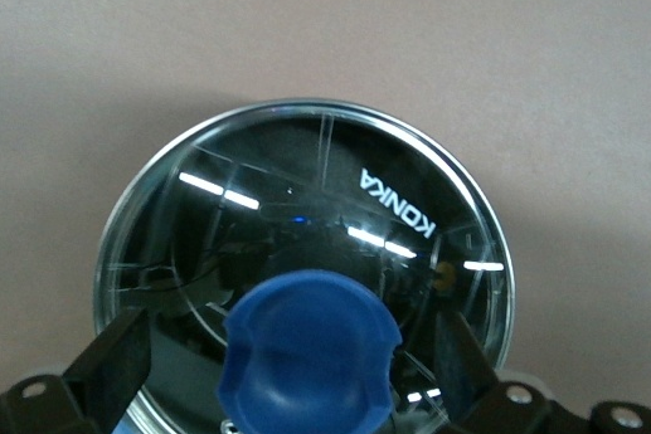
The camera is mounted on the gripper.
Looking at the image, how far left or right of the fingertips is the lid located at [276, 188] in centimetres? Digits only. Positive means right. -0.8
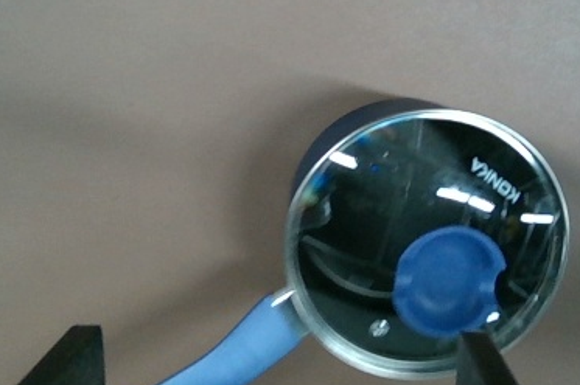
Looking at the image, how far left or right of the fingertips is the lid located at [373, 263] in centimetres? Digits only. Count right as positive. 4.2
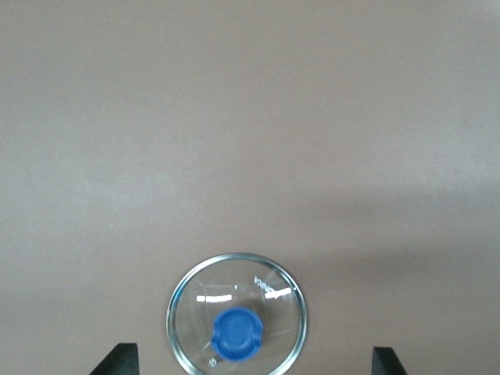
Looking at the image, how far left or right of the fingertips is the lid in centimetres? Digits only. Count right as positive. -3.8
